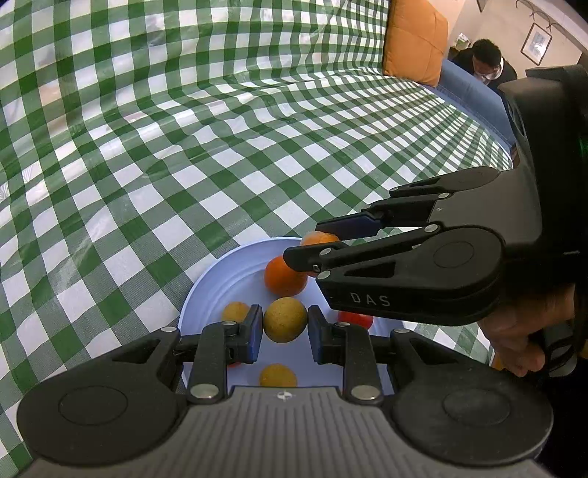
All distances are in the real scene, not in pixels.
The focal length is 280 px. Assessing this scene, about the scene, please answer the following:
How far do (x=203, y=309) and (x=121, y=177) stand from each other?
0.193 m

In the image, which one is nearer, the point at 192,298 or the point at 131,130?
the point at 192,298

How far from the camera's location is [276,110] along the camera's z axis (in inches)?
16.87

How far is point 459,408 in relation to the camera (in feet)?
0.153

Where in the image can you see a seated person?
(485, 60)

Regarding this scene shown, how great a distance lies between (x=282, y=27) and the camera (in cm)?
44.5

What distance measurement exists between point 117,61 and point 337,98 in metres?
0.448

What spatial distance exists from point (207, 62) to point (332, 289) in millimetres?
473

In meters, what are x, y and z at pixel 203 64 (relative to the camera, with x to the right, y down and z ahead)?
(-0.150, -0.321, 0.393)

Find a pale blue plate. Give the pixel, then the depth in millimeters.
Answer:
[209,290], 216 millimeters

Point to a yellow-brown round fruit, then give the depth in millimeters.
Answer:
(285, 320), 130 millimeters

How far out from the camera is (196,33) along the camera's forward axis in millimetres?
337

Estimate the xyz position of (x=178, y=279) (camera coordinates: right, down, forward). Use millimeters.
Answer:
(-97, 31, 229)

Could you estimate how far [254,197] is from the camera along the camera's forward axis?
11.88 inches

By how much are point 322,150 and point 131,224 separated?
282mm

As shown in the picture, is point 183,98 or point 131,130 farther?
point 183,98

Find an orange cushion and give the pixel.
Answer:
(416, 39)

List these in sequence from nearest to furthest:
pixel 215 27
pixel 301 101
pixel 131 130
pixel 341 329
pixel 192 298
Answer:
pixel 341 329, pixel 192 298, pixel 131 130, pixel 215 27, pixel 301 101

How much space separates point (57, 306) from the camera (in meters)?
0.175

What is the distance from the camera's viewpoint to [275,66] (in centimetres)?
50.6

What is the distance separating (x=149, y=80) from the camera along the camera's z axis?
1.107 ft
